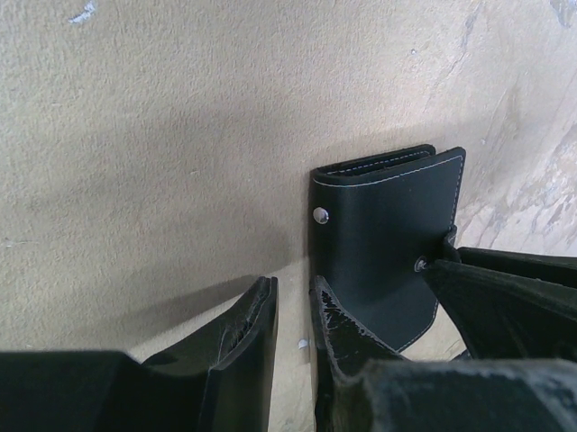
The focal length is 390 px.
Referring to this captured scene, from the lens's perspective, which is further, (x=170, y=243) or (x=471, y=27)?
(x=471, y=27)

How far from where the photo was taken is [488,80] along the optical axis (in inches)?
7.37

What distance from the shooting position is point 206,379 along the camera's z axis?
0.168 feet

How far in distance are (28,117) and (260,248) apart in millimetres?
82

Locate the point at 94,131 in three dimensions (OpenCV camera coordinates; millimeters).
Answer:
(-51, -22, 105)

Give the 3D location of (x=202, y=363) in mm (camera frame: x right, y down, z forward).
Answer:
(-15, 26, 69)

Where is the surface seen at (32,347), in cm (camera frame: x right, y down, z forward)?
(-7.5, 3.9, 11.8)

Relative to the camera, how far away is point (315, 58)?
132 millimetres

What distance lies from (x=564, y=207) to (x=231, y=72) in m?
0.311

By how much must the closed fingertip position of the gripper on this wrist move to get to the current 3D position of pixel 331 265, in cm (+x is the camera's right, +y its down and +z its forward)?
(1.5, -0.7, 0.6)

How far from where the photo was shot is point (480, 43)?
17.4 cm

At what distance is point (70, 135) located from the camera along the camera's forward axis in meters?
0.103

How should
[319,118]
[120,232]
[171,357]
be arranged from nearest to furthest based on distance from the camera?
[171,357] → [120,232] → [319,118]

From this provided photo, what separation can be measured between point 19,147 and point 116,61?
0.032 m

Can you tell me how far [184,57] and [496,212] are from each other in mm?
214

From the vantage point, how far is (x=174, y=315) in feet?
0.458

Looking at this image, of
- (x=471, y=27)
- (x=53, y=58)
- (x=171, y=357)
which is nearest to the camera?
(x=171, y=357)

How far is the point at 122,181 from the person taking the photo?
0.372 feet

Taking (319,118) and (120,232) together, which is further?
(319,118)

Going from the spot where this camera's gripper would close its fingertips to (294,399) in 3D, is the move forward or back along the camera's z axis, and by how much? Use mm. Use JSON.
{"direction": "forward", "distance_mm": 50}

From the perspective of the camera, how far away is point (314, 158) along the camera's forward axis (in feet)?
0.483

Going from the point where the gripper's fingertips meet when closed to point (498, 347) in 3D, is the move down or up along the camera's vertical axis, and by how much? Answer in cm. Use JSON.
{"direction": "down", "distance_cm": 2.4}

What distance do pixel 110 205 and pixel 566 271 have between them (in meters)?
0.156

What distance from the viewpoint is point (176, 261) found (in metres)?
0.132

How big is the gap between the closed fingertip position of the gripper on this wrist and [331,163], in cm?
5.0

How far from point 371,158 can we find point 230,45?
0.073 m
